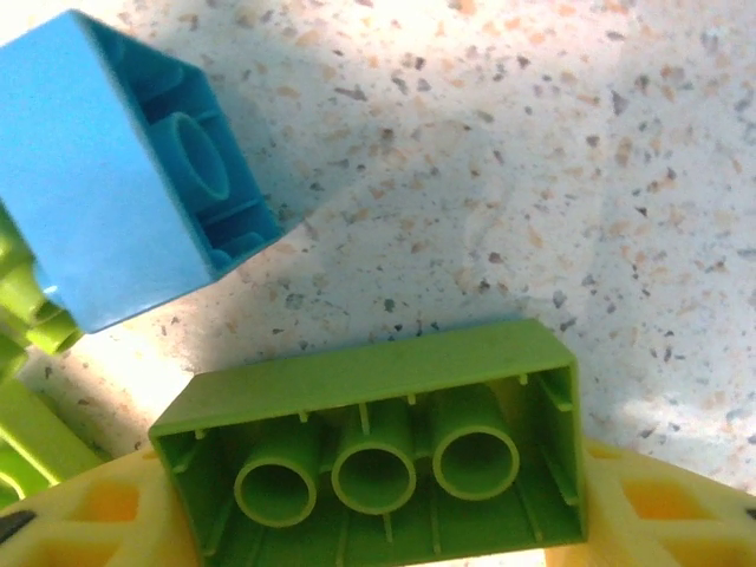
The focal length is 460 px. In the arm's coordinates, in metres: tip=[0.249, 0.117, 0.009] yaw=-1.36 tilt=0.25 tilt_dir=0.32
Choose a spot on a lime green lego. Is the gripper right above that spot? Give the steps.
Lime green lego: at (378, 443)
Where the gripper would land: (386, 459)
Offset right in the image ≈ -0.001 m
Offset up in the image ≈ 0.016 m
Image right, in the arm's axes = (cos(yaw), sin(yaw)) = (cos(-1.36), sin(-1.36)) = (0.209, -0.978)
Image up, in the arm's axes = (-sin(yaw), cos(yaw)) = (0.978, 0.209)
Move = offset right * image right + offset up * image up = -0.001 * (0.209, -0.978) + 0.016 * (0.978, 0.209) = (0.015, 0.004) m
New position = tip + move = (0.249, 0.117) + (0.015, 0.004) = (0.264, 0.121) m
Length of the move = sqrt(0.015^2 + 0.004^2) = 0.016 m
Lined up (within 0.02 m)? 0.016 < 0.02, so yes
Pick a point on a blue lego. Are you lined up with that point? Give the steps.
Blue lego: at (113, 195)
Where the gripper would land: (386, 459)
Offset right in the image ≈ -0.029 m
Offset up in the image ≈ 0.053 m
Image right, in the arm's axes = (cos(yaw), sin(yaw)) = (cos(-1.36), sin(-1.36)) = (0.209, -0.978)
Image up, in the arm's axes = (-sin(yaw), cos(yaw)) = (0.978, 0.209)
Move = offset right * image right + offset up * image up = -0.029 * (0.209, -0.978) + 0.053 * (0.978, 0.209) = (0.046, 0.039) m
New position = tip + move = (0.249, 0.117) + (0.046, 0.039) = (0.295, 0.156) m
Length of the move = sqrt(0.046^2 + 0.039^2) = 0.060 m
Lined up (within 0.02 m)? 0.060 >= 0.02, so no
